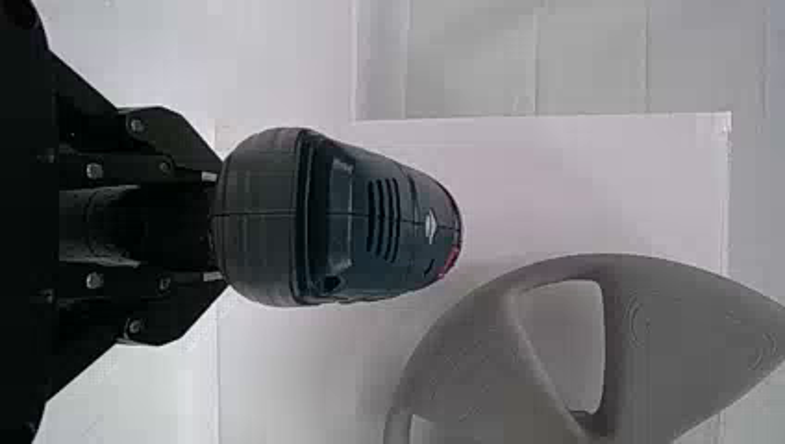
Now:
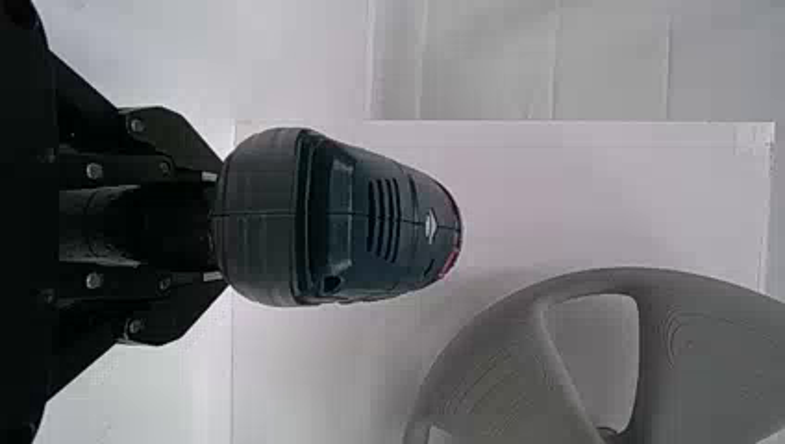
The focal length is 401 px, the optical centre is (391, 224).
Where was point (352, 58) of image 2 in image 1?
[335, 59]
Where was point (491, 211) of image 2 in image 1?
[465, 205]
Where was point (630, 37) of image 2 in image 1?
[608, 34]
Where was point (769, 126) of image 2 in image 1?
[726, 117]
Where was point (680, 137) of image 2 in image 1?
[644, 129]
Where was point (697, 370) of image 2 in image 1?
[657, 350]
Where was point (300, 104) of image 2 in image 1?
[281, 105]
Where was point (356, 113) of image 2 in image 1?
[340, 114]
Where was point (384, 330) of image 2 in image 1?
[364, 323]
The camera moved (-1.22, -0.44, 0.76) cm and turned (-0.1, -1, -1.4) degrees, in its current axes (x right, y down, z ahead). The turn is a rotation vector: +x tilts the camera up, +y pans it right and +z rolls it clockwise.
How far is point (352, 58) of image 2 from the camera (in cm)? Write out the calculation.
In image 1: (335, 59)
Lens distortion: small
Without the rotation = (335, 59) rotated by (0.1, 1, 1.4) degrees = (346, 57)
Parallax in x = 346 - 352 = -6 px, too small to triangulate
Depth ~ 73.3 cm
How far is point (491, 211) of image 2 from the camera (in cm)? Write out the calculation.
In image 1: (465, 205)
Lens distortion: small
Without the rotation = (465, 205) rotated by (0.1, 1, 1.4) degrees = (473, 206)
Parallax in x = 473 - 491 = -18 px
Pixels from centre = 473 - 391 = 82 px
Depth = (focal length * move right - pixels from centre * move ahead) / parallax = (401 * (-1.22) - 82 * 0.76) / (-18) = (-489.22 - 62.32) / (-18) = -551.54 / (-18) = 30.6 cm
